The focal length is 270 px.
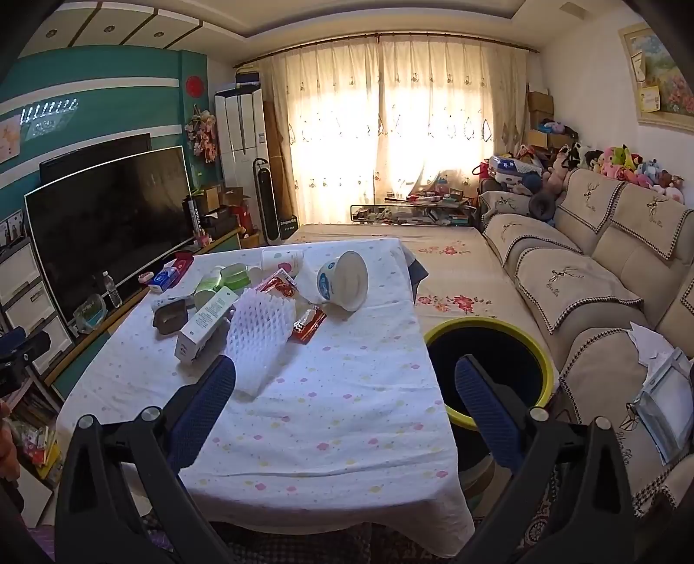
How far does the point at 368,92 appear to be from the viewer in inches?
91.86

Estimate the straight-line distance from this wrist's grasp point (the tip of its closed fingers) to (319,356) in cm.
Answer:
23.4

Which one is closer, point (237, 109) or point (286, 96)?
point (237, 109)

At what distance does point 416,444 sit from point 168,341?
16.67 inches

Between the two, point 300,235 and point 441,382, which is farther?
point 300,235

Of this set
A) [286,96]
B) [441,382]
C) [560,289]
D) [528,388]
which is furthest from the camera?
[286,96]

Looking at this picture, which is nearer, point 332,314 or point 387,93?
point 332,314

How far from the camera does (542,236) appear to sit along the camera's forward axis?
1.345 meters

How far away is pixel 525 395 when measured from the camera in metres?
0.355

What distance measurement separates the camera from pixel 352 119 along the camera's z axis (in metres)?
2.526

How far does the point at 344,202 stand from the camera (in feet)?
9.867

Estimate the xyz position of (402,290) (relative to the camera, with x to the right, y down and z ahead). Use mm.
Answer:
(104, 11, 472)

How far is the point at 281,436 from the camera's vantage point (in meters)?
0.248

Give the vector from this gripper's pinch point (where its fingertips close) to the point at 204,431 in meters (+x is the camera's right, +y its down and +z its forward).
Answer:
(-0.051, 0.016, -0.054)

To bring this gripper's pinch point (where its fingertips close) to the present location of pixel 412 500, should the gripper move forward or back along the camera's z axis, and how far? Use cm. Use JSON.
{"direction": "forward", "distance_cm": 4.7}

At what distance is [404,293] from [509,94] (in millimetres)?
3001

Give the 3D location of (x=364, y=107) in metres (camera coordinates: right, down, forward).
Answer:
(0.214, -1.917, 2.438)

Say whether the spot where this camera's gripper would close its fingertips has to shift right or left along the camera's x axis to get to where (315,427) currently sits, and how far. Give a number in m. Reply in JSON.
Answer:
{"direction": "left", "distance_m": 0.032}

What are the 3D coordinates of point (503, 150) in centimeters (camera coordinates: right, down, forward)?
(173.0, -145.9, 225.8)

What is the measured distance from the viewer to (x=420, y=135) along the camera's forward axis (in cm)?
246.0

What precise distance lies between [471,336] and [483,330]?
0.026 m

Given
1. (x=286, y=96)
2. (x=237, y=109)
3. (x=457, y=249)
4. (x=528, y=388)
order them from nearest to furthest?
(x=528, y=388), (x=457, y=249), (x=237, y=109), (x=286, y=96)

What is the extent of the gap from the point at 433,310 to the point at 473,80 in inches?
100.94

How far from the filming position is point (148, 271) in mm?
1595

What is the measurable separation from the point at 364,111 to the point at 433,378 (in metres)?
2.942

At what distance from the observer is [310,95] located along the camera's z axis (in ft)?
8.052

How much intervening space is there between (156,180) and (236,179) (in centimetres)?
101.3
